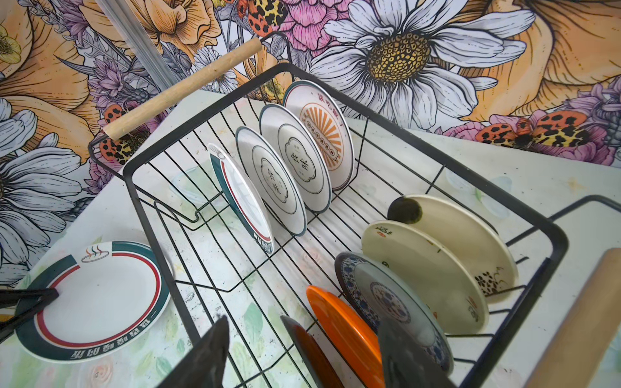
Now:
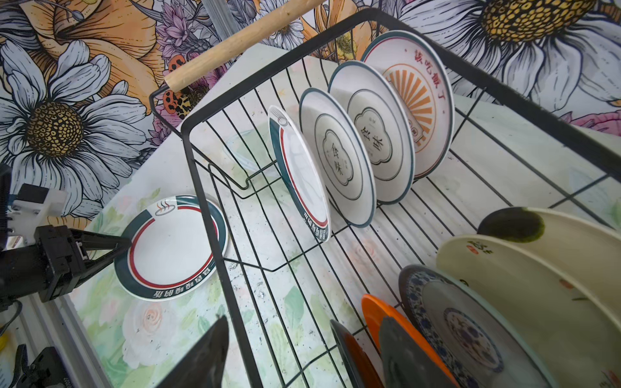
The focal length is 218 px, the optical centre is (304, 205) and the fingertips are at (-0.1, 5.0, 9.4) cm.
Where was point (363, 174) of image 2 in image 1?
[293, 190]
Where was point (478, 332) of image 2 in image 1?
[390, 294]
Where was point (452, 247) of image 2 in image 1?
[368, 236]
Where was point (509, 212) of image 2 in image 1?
[398, 201]
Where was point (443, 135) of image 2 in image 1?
[349, 153]
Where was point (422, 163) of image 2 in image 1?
[342, 175]
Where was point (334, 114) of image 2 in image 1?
[263, 145]
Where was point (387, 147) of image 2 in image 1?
[311, 166]
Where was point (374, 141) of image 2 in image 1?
[301, 163]
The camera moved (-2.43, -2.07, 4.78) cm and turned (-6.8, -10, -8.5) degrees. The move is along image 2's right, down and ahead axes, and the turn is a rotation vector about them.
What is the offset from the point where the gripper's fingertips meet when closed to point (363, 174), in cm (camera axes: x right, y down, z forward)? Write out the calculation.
Match in image 1: (293, 190)
Lens distortion: small
Without the rotation = (293, 190) rotated by (6.8, 10, 8.5) degrees = (336, 165)
Disparity in x = 336 - 363 = -27 px
Pixels from centre = 336 - 304 = 32 px
Depth = (focal length * move right - pixels from centre * move ahead) / disparity = (218 * (-2.43) - 32 * 4.78) / (-27) = (-529.74 - 152.96) / (-27) = -682.7 / (-27) = 25.3 cm
Right of the camera ~ 6.9 cm
Down from the camera ~ -3.3 cm
From the fingertips = (right, down, depth) - fingertips = (6.9, -3.3, 25.3) - (-0.1, 5.0, 9.4) = (7.0, -8.3, 15.9) cm
Between the fingers? no
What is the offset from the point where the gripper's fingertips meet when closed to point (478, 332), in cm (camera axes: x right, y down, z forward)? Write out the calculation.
Match in image 1: (390, 294)
Lens distortion: small
Without the rotation = (390, 294) rotated by (6.8, 10, 8.5) degrees = (419, 286)
Disparity in x = 419 - 478 = -59 px
Pixels from centre = 419 - 304 = 115 px
Depth = (focal length * move right - pixels from centre * move ahead) / disparity = (218 * (-2.43) - 115 * 4.78) / (-59) = (-529.74 - 549.7) / (-59) = -1079.44 / (-59) = 18.3 cm
Right of the camera ~ 14.7 cm
Down from the camera ~ 10.0 cm
From the fingertips = (right, down, depth) - fingertips = (14.7, 10.0, 18.3) - (-0.1, 5.0, 9.4) = (14.8, 5.0, 8.9) cm
Between the fingers? no
